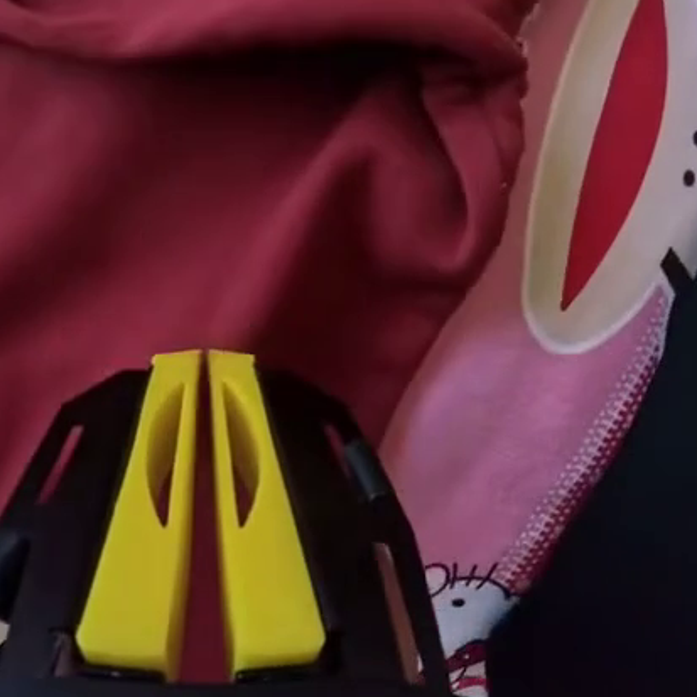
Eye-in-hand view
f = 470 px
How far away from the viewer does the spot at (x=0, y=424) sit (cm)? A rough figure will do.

23 centimetres

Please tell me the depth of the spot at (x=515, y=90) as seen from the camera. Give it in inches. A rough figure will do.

8 inches

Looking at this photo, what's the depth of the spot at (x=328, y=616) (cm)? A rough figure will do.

6 centimetres

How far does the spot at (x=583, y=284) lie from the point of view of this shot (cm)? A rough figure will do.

22 centimetres

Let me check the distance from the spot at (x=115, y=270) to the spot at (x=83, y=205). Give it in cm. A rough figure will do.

4 centimetres

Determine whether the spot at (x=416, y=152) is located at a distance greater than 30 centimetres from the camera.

no

